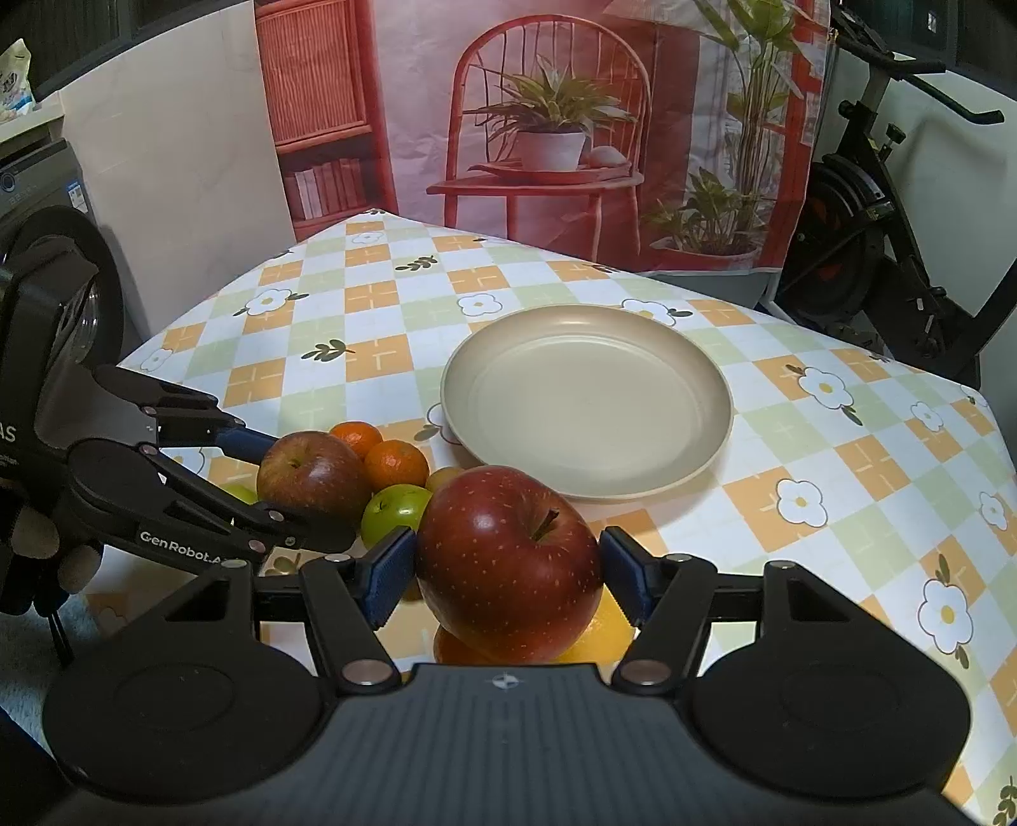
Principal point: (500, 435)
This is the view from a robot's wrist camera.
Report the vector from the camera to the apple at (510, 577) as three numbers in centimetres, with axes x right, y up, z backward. (0.1, -4.0, -11.5)
